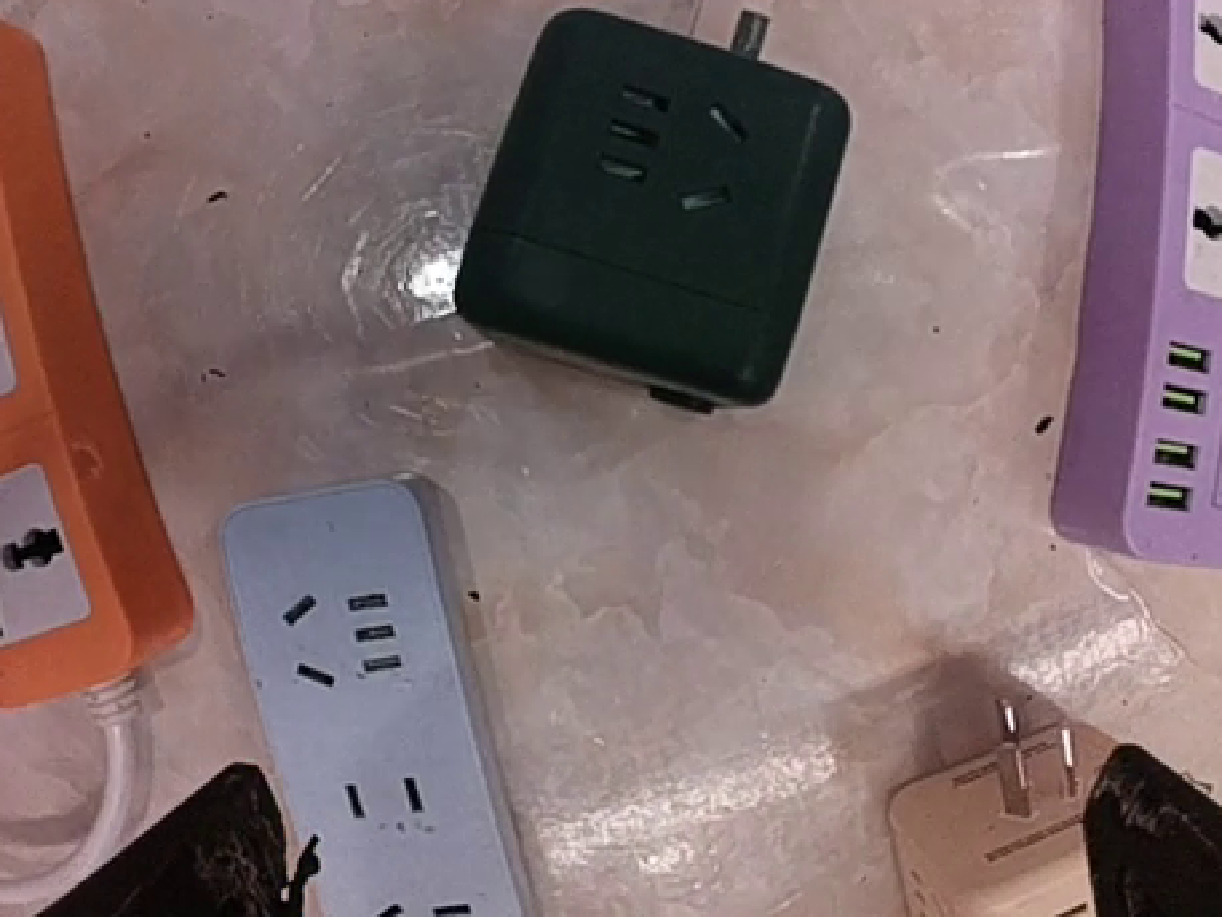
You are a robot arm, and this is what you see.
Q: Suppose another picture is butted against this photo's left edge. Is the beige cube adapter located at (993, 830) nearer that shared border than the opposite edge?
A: no
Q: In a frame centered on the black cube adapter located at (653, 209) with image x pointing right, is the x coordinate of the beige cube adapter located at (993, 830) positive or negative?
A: positive
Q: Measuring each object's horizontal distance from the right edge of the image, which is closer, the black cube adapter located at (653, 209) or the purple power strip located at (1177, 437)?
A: the purple power strip
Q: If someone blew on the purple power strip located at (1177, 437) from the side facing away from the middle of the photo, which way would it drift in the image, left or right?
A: left
